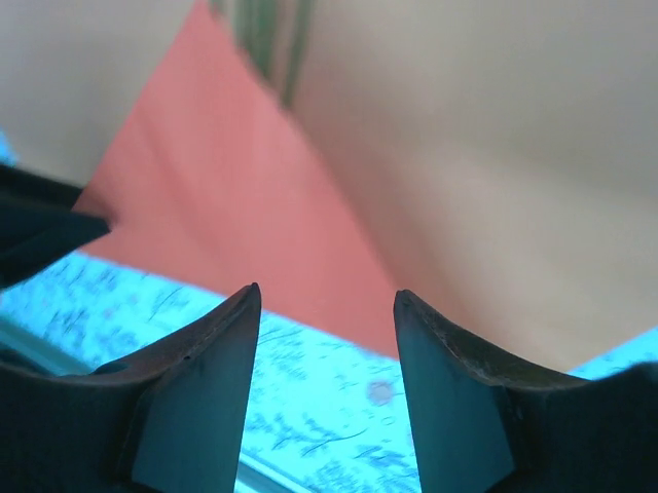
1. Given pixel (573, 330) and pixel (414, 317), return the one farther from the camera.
Pixel (573, 330)
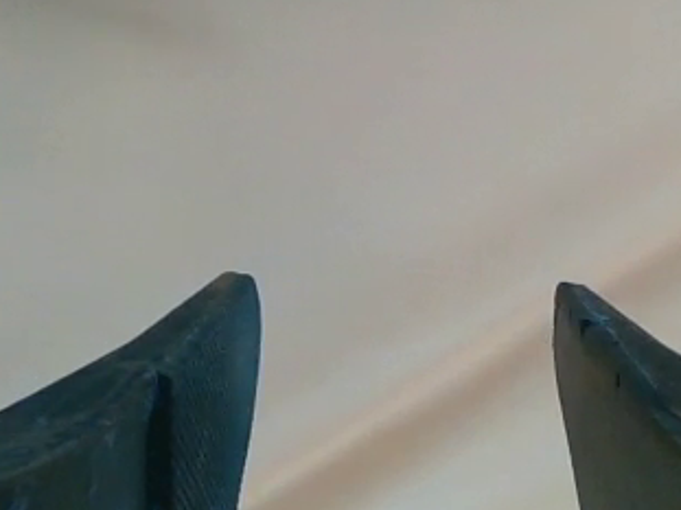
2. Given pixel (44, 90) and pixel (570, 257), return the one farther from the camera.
Pixel (570, 257)
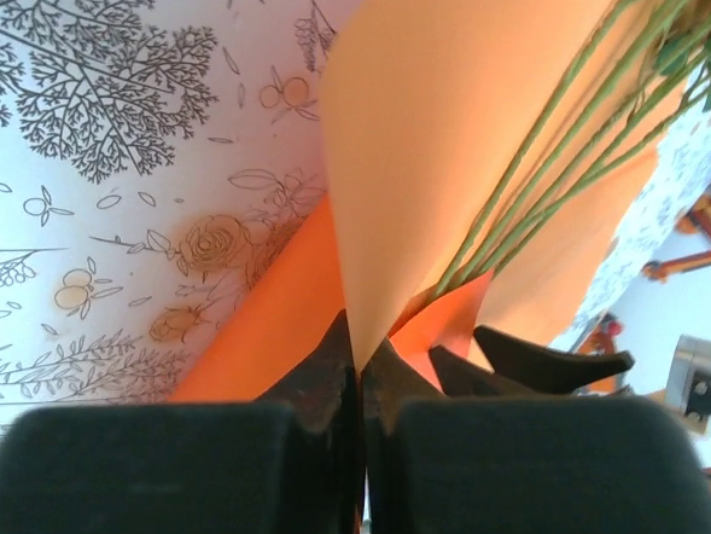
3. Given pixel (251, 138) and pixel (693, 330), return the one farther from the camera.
Pixel (693, 330)
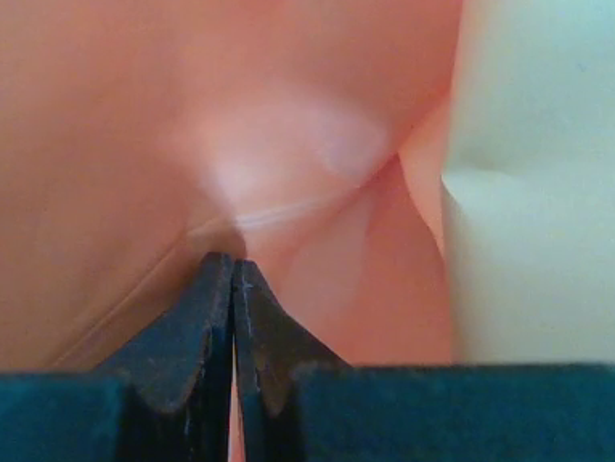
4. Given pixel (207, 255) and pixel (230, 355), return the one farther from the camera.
Pixel (207, 255)
